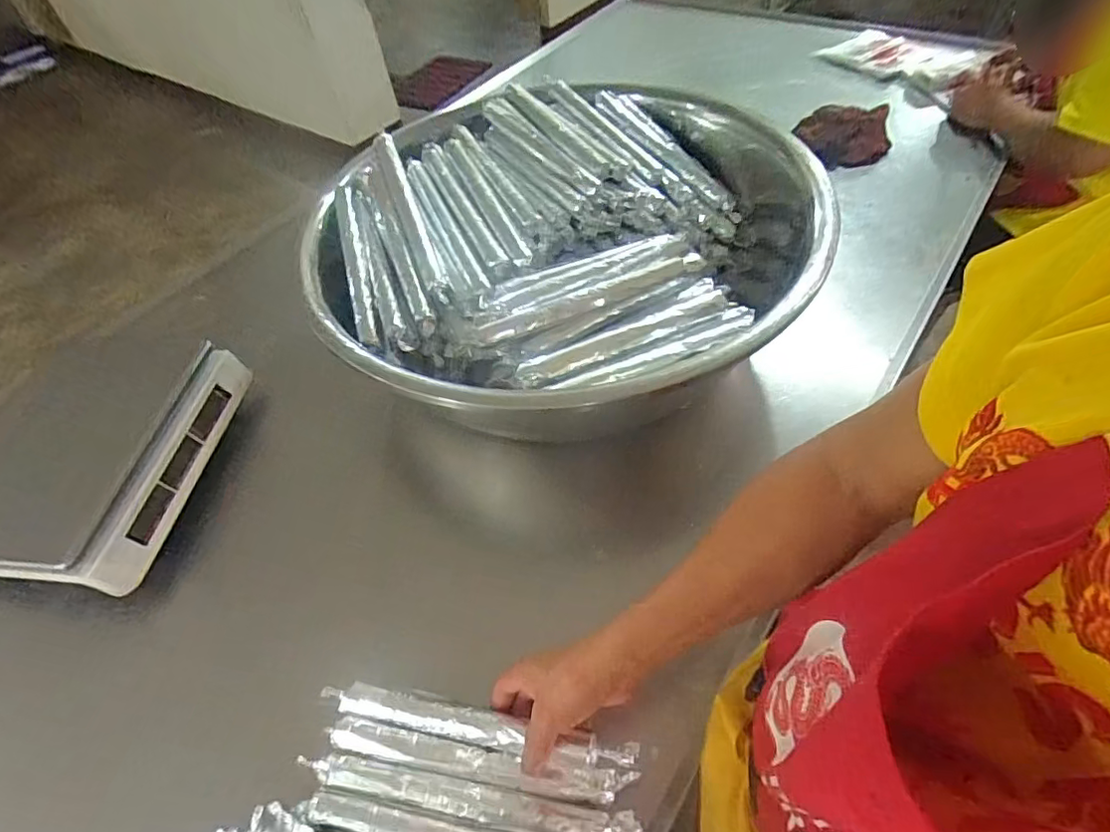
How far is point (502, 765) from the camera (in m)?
0.49
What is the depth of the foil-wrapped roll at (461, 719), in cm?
50.9
